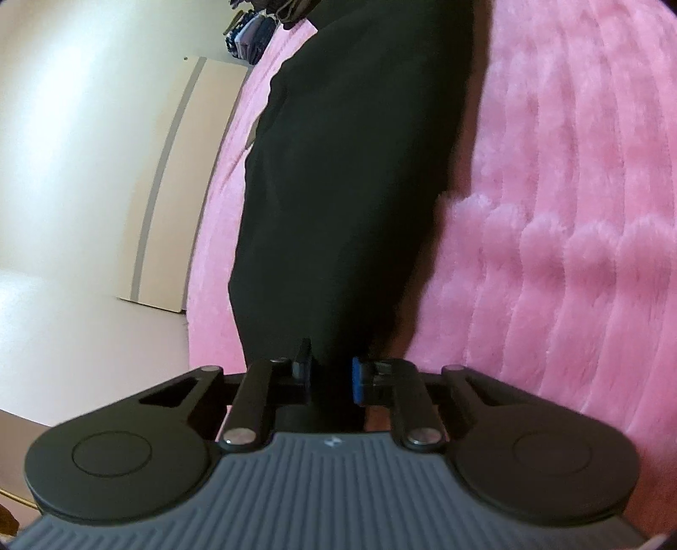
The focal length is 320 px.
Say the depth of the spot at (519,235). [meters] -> I'd estimate 0.088 meters.
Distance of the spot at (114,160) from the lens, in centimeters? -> Approximately 140.3 centimeters.
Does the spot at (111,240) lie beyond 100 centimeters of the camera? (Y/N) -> Y
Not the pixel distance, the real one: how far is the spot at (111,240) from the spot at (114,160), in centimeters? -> The distance is about 48.0 centimeters.
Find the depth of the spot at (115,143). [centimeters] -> 138.2 centimeters or so.
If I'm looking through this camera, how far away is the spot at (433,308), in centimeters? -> The depth is 12.0 centimeters.
